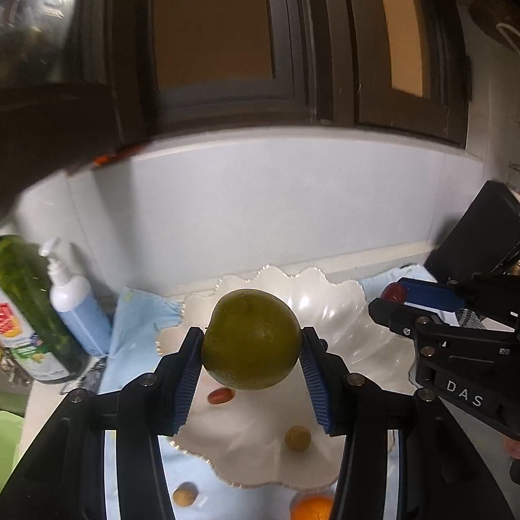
Measure how far the large green-yellow fruit at <252, 338> and the dish soap bottle at <72, 300> are from each other. (Unit: mm) Answer: ~268 millimetres
teleop here, will the large green-yellow fruit at <252, 338> fit between the pads at 60 millimetres open? Yes or no? Answer: yes
nearer the camera? the dish soap bottle at <72, 300> or the large green-yellow fruit at <252, 338> Answer: the large green-yellow fruit
